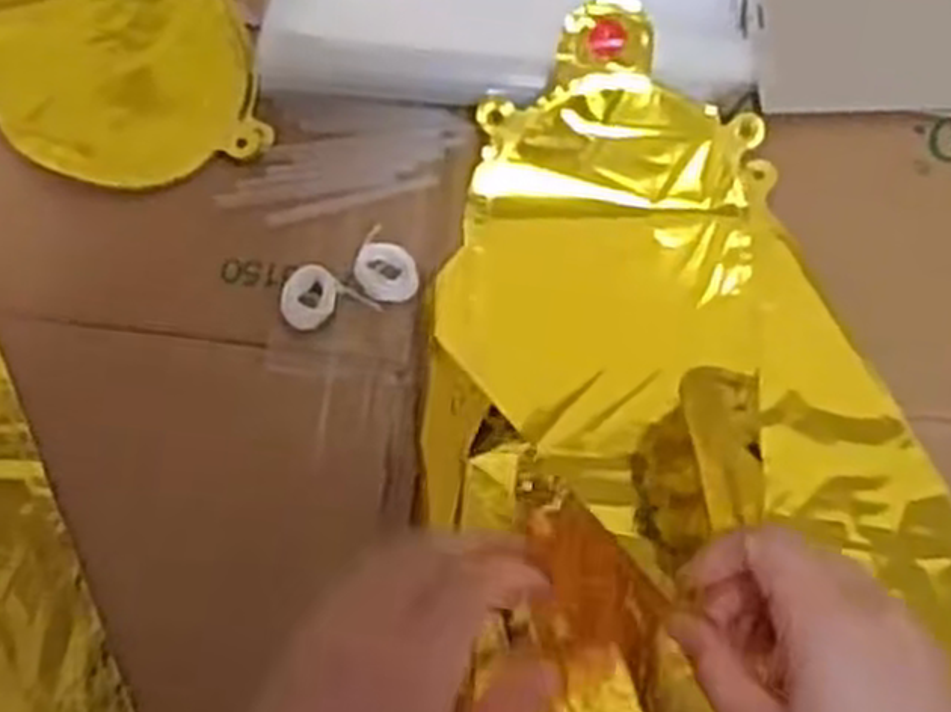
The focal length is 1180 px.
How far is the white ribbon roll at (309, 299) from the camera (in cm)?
50.3
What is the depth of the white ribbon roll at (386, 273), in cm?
50.7
